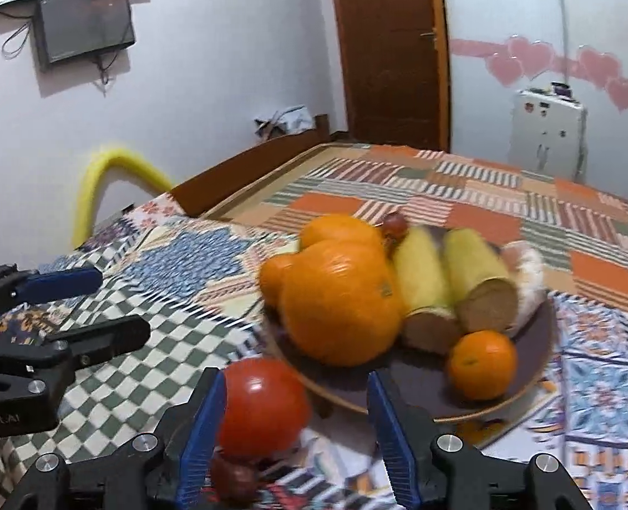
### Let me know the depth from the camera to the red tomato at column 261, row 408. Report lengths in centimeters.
13.0 cm

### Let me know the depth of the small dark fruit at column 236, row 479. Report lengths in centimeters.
12.4 cm

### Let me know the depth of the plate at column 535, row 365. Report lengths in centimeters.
15.2 cm

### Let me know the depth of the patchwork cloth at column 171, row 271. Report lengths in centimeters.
31.5 cm

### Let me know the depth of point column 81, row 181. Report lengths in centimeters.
108.2 cm

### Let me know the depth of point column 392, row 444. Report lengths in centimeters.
8.0 cm

